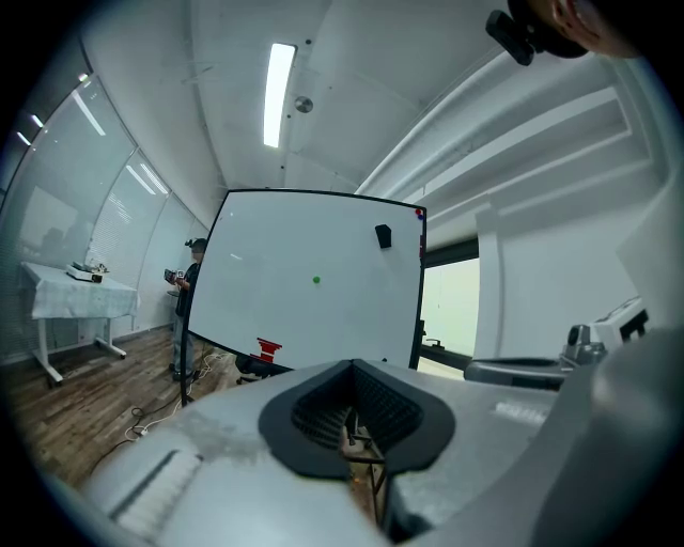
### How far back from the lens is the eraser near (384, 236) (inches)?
28.2 inches

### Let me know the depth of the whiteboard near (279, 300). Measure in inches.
27.7 inches

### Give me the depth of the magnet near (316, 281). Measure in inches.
28.1 inches

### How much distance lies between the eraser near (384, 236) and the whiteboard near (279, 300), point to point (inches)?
22.1 inches

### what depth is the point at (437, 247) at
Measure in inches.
47.0 inches

